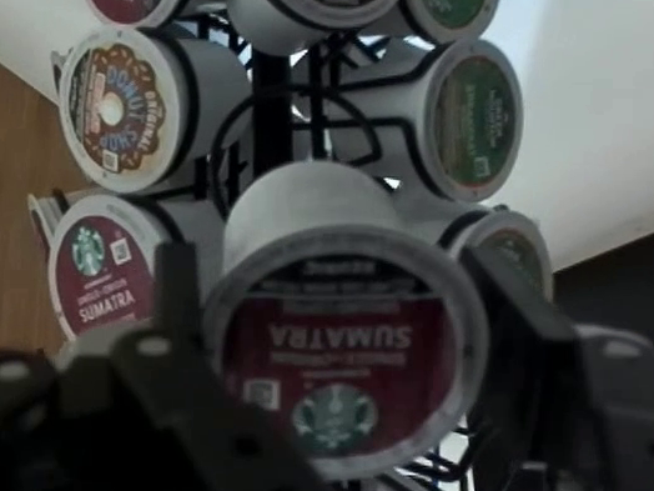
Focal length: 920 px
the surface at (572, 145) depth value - 22.0 inches
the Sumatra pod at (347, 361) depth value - 6.4 inches
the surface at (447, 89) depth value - 11.3 inches
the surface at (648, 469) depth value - 4.0 inches
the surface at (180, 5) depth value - 11.2 inches
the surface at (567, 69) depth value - 19.0 inches
